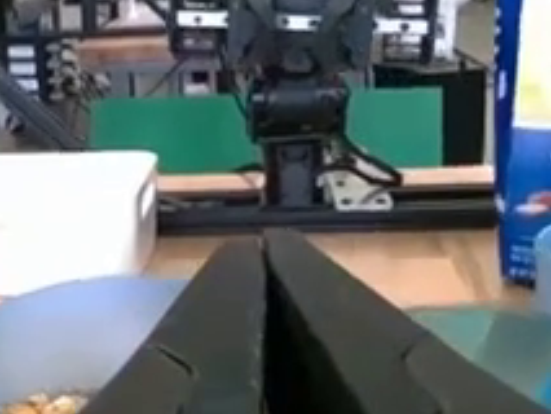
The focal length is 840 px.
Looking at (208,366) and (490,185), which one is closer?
(208,366)

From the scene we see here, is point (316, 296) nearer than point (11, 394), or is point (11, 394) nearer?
point (316, 296)

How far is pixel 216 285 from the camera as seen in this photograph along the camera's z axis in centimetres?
8.8

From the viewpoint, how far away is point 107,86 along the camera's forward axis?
2163mm

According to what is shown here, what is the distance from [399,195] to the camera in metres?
0.827

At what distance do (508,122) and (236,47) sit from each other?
0.215m

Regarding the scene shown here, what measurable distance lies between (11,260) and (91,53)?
5.020ft

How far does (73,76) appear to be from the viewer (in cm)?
219.2

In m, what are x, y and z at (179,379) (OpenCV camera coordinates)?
(-0.008, 0.014, 0.068)

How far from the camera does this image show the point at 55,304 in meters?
0.494

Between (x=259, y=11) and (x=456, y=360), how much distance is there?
508mm

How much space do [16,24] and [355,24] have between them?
1.888 m

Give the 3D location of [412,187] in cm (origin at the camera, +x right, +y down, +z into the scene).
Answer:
(12.9, -2.0, 83.9)

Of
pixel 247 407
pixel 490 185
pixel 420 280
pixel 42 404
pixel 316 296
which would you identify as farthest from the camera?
pixel 490 185

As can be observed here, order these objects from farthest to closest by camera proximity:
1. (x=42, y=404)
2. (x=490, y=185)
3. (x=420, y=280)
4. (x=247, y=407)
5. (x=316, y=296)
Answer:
(x=490, y=185), (x=420, y=280), (x=42, y=404), (x=316, y=296), (x=247, y=407)

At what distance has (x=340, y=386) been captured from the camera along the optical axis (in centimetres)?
7.2

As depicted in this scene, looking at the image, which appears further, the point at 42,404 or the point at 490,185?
the point at 490,185

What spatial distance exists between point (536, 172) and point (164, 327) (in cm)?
59.9

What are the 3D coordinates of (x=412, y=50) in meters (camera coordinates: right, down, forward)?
(0.092, -0.108, 0.587)

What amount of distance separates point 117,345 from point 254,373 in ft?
1.472

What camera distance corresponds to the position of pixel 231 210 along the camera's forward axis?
2.557 ft

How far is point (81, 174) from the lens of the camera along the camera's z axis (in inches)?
29.13

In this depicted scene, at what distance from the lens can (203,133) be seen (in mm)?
2009
